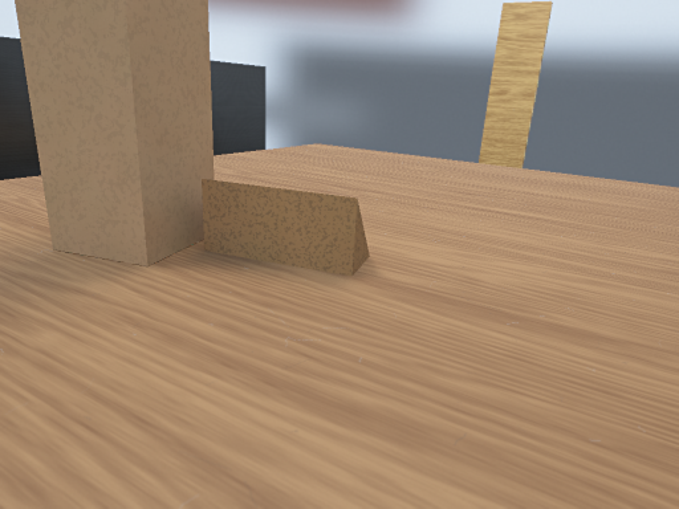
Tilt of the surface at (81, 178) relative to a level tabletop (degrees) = 90
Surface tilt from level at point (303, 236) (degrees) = 90
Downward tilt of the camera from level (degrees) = 19
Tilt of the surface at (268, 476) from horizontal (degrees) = 0
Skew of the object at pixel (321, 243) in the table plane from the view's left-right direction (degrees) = 19
